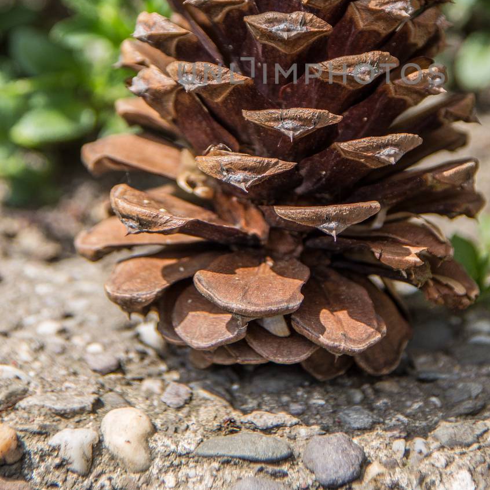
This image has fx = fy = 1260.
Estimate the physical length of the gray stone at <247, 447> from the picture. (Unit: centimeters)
Roughly 1.8 centimeters at its longest.
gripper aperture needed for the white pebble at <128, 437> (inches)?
Maybe 0.4 inches.
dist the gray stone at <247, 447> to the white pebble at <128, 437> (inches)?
Roughly 0.9 inches.
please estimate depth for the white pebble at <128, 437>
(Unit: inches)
The camera is 9.7 inches from the white pebble at <128, 437>.
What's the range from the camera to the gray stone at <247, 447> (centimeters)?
It's 24.8 centimeters away.
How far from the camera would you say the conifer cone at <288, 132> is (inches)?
Roughly 9.8 inches from the viewpoint.
